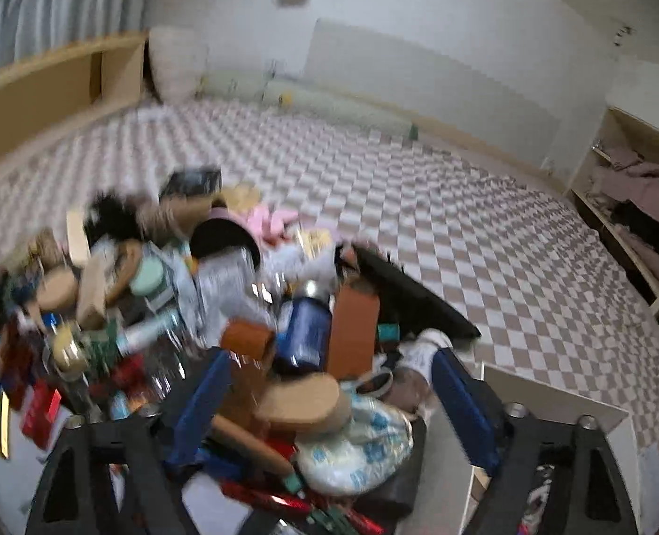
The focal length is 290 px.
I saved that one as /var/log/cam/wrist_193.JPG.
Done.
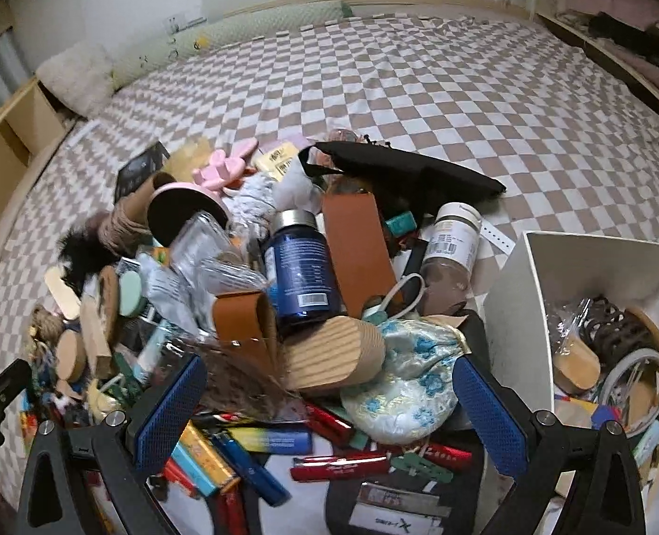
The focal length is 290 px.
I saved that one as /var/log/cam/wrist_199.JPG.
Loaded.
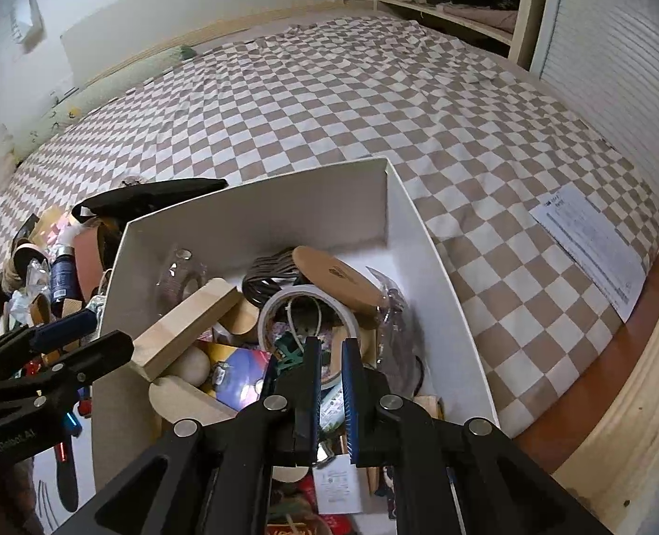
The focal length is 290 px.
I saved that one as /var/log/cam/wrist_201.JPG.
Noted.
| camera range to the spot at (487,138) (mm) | 421 |
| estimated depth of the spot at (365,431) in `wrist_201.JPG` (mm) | 70 |
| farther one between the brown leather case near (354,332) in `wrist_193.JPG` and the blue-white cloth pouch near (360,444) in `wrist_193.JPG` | brown leather case |
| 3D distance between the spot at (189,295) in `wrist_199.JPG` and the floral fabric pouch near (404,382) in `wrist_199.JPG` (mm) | 203 |
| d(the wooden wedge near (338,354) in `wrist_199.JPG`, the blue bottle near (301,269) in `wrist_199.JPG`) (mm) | 65 |
